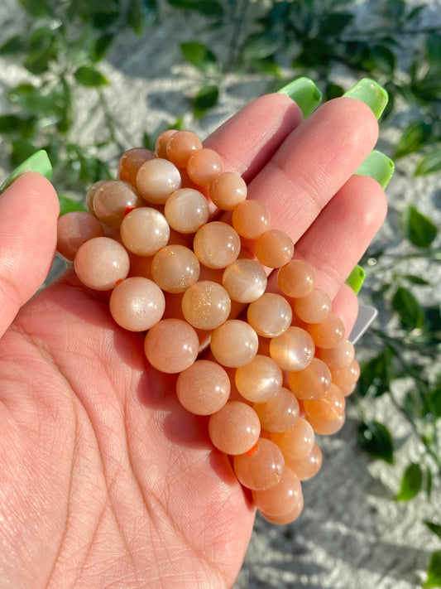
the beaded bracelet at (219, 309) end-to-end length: 3 in
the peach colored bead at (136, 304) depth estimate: 6 in
